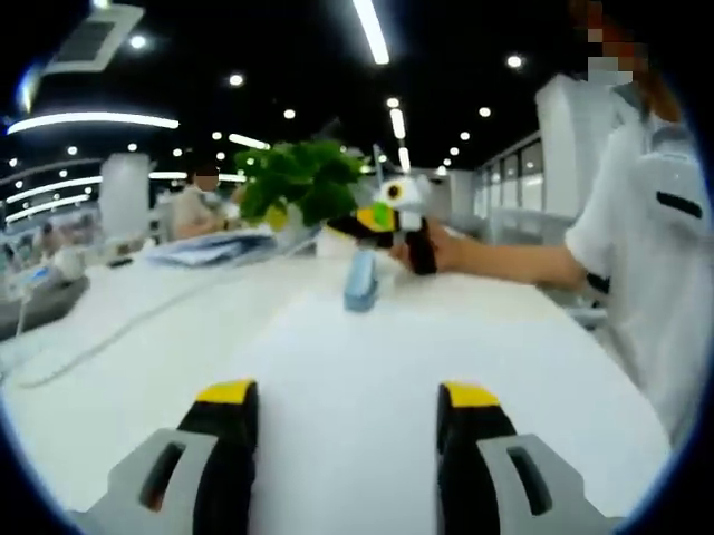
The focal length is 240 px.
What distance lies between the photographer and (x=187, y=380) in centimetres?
11.5

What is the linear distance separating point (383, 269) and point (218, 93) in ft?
13.383

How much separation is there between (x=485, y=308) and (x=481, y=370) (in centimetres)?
12.0

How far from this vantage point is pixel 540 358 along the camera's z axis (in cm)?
13.7

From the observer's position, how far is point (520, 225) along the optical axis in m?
0.570

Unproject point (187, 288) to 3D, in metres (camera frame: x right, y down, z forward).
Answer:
(-0.246, 0.018, 0.284)

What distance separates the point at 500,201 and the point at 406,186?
562.0 cm

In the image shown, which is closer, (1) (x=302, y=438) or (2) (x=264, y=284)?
(1) (x=302, y=438)

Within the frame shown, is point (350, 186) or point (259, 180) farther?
point (350, 186)

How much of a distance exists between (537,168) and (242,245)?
175.22 inches

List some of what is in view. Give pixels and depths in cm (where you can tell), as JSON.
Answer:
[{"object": "potted plant", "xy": [299, 184]}, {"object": "blue punch", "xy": [360, 279], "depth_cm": 21.7}, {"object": "white paper", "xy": [368, 379], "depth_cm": 13.6}, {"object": "table", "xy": [100, 334]}]

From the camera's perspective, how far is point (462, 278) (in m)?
0.349

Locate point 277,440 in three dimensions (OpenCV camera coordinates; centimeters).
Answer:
(-3.7, 7.7, 8.7)

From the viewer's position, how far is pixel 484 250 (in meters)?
0.345

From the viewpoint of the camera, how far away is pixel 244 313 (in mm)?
219

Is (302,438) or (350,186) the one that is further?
(350,186)

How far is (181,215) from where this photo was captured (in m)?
1.099

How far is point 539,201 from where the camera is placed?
9.716 ft
